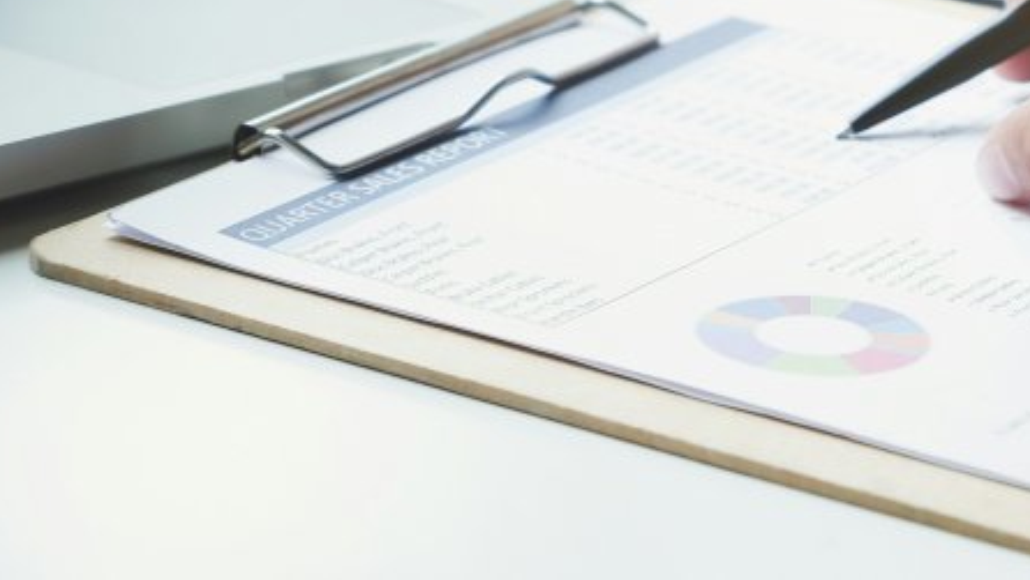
<question>Between the metal clipboard clip @ (x=437, y=70) and the laptop trackpad @ (x=188, y=17), how far is it? (in millimetres) Number only.</question>
<answer>61</answer>
<question>What's the distance to the laptop trackpad from the camera position? (in millimetres) Number only.</question>
<answer>799</answer>
<question>Where along the depth axis is the metal clipboard clip @ (x=437, y=70), counting from the camera? (in millimetres) Number only.</question>
<answer>767</answer>
<question>How far away does pixel (x=770, y=100) sit from the point where this was shot? (in millimetres) Number only.</question>
<answer>780</answer>
